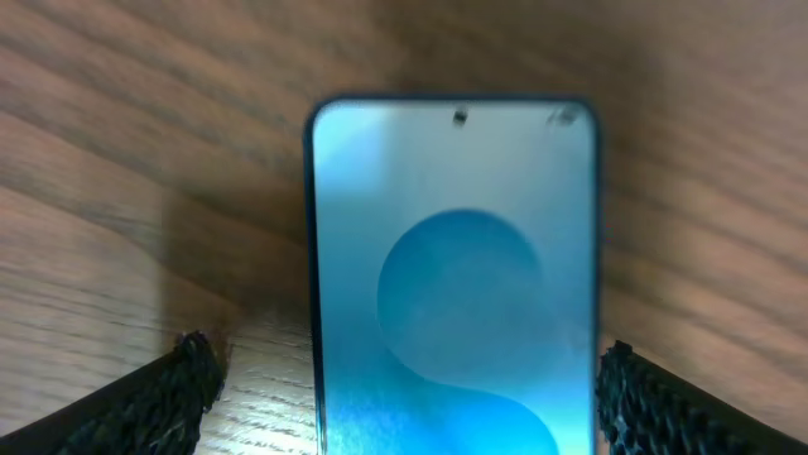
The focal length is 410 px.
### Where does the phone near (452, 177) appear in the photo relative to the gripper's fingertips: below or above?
above

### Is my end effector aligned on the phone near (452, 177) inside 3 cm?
no

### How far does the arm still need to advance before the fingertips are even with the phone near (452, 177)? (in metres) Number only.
0.025

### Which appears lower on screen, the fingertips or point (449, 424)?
point (449, 424)

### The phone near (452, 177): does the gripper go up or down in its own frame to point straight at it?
up

